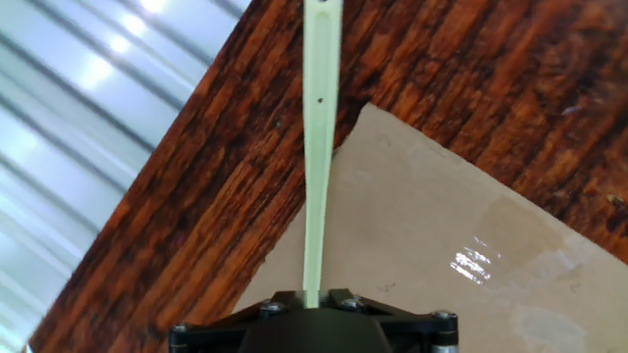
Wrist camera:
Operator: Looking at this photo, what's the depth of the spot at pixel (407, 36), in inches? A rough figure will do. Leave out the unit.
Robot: 12
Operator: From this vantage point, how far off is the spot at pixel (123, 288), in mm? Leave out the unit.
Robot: 334
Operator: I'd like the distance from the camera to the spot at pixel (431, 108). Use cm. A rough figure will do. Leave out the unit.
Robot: 30
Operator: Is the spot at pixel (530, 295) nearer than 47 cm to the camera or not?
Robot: yes
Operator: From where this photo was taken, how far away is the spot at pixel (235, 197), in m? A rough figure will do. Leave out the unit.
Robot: 0.32
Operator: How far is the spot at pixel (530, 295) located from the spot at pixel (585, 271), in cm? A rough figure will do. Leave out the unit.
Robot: 4
